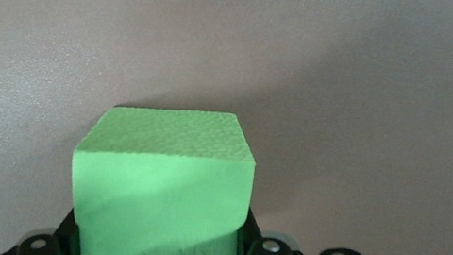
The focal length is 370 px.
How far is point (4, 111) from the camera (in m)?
0.178
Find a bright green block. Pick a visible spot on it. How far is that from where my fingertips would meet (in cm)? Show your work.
Where the fingertips would meet: pixel (164, 221), depth ≈ 16.4 cm
Bright green block: pixel (163, 178), depth ≈ 12.2 cm
Forward = object depth − fingertip depth = 12.2 − 16.4 = -4.2 cm
Right of the fingertips ≈ 0.3 cm
Down from the fingertips ≈ -3.1 cm
Straight-line distance = √(forward² + right² + down²) = √((-4.2)² + 0.3² + (-3.1)²) = 5.2 cm
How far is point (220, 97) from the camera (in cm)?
17.9
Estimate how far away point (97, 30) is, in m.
0.174
